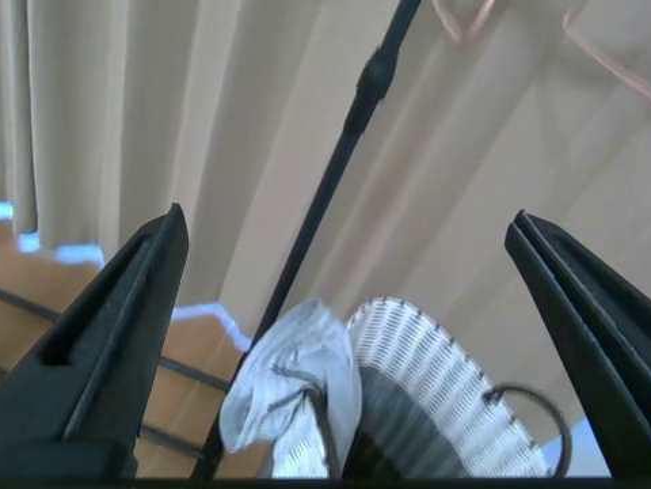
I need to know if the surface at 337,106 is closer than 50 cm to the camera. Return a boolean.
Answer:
False
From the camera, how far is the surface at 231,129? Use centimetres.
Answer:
81.0 cm.
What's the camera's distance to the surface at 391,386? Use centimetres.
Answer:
80.8 cm.
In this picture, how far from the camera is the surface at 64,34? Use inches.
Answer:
28.5 in.
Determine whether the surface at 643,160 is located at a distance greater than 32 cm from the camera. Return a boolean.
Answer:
True
